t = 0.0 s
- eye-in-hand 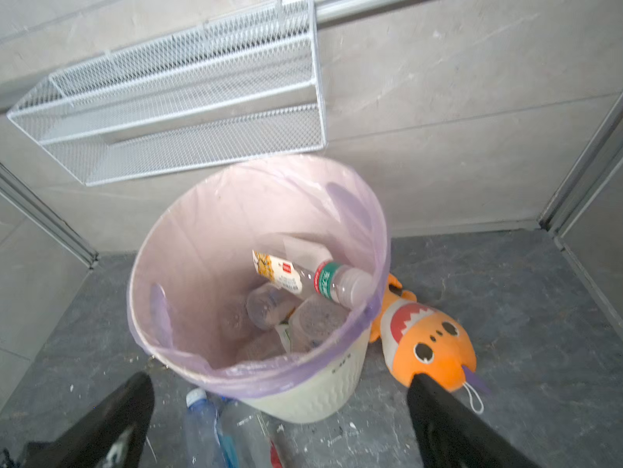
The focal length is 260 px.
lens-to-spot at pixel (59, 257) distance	66.6 cm
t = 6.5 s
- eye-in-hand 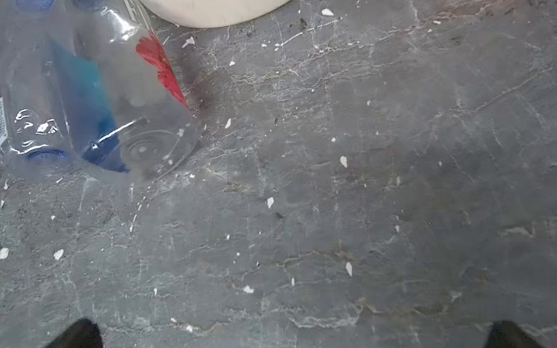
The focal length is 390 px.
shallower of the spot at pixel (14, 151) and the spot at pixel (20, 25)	the spot at pixel (14, 151)
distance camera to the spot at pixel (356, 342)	20.9 cm
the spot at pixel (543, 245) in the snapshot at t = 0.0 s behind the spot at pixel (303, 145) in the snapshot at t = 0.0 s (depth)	18.5 cm
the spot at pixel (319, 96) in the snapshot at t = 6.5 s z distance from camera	25.1 cm
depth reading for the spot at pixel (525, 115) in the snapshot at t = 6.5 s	20.7 cm
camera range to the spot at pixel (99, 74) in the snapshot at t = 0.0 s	37.0 cm
